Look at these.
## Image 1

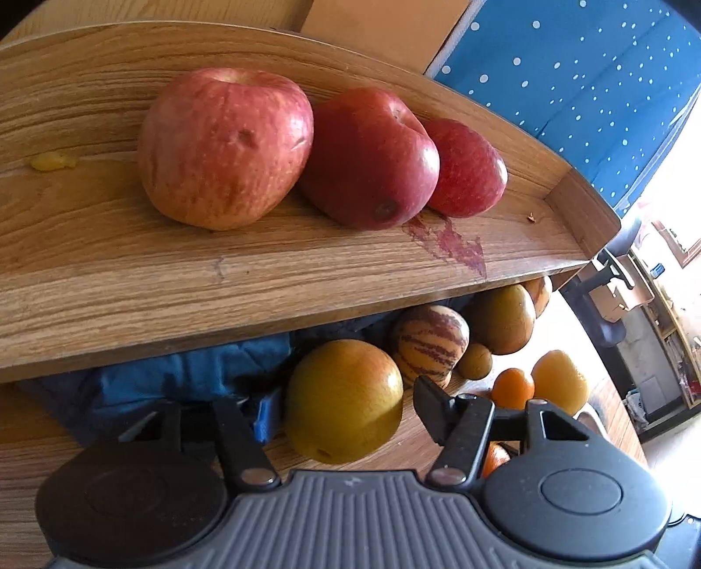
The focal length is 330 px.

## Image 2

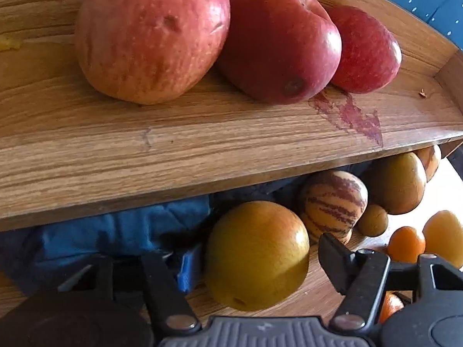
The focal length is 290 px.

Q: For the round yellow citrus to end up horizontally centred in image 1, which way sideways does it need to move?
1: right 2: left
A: 2: left
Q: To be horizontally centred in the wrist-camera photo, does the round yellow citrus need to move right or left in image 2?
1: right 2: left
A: 2: left
